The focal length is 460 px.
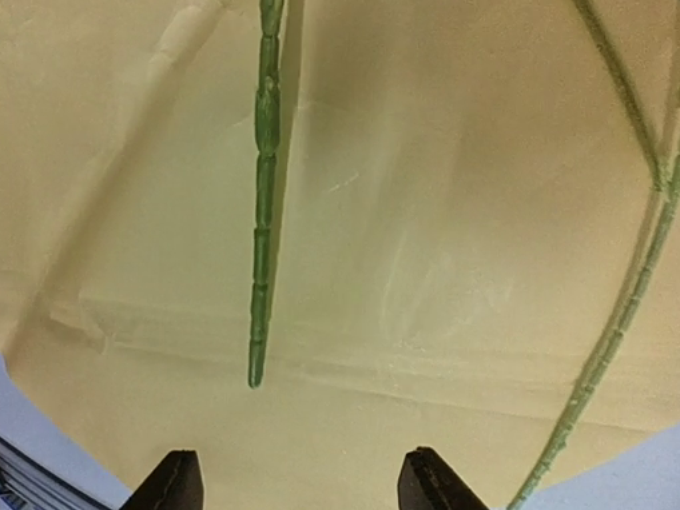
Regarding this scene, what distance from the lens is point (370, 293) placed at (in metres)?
0.175

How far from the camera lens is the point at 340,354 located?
0.191 meters

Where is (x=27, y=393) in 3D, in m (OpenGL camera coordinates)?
(-0.243, -0.112, -0.293)

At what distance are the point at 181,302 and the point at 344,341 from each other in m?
0.078

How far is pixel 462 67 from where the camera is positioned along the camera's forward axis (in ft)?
0.444

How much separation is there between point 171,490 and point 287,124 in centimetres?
12.3

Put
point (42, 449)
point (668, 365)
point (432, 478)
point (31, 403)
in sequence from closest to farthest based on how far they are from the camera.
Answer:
point (432, 478) → point (668, 365) → point (31, 403) → point (42, 449)

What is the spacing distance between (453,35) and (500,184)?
0.051 m

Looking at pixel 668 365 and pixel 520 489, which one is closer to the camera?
pixel 668 365

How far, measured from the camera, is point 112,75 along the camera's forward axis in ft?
0.552

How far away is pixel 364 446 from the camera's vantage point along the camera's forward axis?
0.209 metres

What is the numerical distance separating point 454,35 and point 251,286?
12.5cm

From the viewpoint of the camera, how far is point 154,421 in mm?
249

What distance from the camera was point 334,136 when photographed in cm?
15.5

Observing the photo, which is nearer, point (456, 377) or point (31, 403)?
point (456, 377)

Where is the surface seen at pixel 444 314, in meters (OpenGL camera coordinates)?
(0.039, -0.022, -0.171)

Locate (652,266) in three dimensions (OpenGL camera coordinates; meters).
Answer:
(0.114, -0.005, -0.141)

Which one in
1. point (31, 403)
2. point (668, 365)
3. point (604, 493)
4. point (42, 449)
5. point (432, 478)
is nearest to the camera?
point (432, 478)

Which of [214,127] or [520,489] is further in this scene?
[520,489]

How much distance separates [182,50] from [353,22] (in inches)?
2.65

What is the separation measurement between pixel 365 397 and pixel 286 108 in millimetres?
125

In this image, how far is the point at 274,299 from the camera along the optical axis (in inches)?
7.43

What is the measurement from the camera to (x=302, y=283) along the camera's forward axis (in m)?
0.182
